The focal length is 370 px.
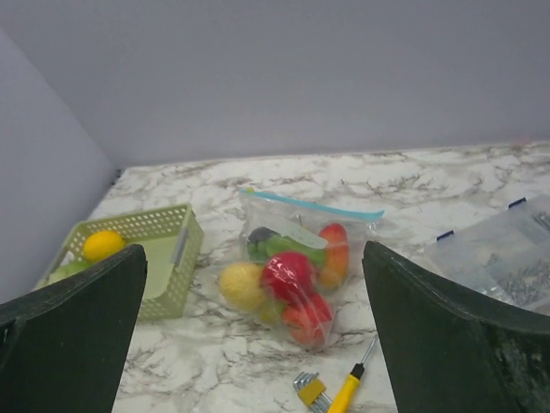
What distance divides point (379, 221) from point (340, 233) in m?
0.092

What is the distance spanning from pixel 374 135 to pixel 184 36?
0.430 metres

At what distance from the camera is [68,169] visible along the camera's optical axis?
95.2 centimetres

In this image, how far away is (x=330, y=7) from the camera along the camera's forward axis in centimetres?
59.6

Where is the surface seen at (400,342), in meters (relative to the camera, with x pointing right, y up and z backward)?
(0.037, -0.040, -0.109)

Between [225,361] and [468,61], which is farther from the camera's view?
[468,61]

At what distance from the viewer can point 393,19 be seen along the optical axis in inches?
23.02

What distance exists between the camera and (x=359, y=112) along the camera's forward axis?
73.2 cm

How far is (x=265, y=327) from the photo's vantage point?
576mm

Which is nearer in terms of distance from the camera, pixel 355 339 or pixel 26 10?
pixel 355 339

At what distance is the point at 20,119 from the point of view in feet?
2.753

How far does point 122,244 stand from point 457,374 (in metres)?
0.789

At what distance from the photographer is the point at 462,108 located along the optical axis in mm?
669

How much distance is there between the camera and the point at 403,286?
0.106 metres

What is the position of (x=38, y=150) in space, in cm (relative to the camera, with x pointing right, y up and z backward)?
(-57.8, 13.6, -88.0)

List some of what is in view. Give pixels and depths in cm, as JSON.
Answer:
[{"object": "organiser box", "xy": [510, 252], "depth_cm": 50.2}, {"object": "food", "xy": [289, 277], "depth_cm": 49.9}, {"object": "zip-top bag", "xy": [294, 256], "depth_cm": 51.9}, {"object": "basket", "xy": [144, 221], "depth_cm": 76.1}]

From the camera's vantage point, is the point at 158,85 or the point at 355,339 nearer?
the point at 355,339

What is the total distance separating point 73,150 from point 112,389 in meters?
1.004
